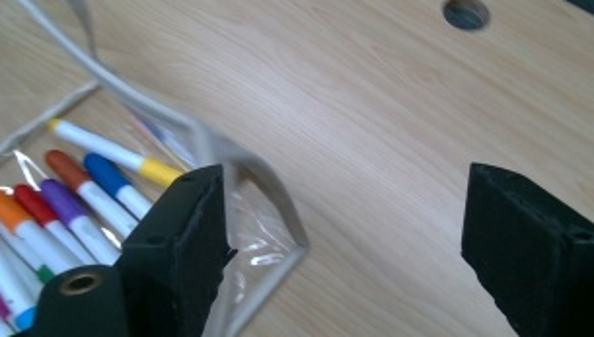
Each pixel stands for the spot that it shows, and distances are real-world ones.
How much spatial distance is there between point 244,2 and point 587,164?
0.35 m

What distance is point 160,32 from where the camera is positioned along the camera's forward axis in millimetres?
412

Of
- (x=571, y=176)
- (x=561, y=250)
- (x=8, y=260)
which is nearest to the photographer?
(x=561, y=250)

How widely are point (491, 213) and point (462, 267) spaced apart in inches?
10.11

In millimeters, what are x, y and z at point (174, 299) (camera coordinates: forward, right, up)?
(70, -20, -21)

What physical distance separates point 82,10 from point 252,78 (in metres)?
0.14

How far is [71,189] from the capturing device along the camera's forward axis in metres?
0.34

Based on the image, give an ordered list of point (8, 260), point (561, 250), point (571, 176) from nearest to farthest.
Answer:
point (561, 250), point (8, 260), point (571, 176)

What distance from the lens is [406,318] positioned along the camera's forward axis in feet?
1.00

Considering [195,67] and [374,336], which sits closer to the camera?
[374,336]

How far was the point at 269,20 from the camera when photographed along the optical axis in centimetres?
41.9

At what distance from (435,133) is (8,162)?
360 millimetres

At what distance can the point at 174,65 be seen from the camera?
15.62 inches

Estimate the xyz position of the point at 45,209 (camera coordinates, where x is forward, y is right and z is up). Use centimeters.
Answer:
(32.1, -18.8, -3.1)

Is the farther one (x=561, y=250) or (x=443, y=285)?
(x=443, y=285)

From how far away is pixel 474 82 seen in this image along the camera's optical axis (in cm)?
39.1

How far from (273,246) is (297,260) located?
0.02 m

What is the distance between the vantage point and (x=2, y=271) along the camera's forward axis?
29.6cm

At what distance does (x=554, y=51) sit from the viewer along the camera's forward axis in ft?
1.34

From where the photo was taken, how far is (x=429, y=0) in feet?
1.42

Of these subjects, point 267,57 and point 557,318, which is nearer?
point 557,318

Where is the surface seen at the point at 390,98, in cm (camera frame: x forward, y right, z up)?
(38.3, 8.5, 6.4)

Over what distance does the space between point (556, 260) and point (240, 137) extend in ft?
1.03
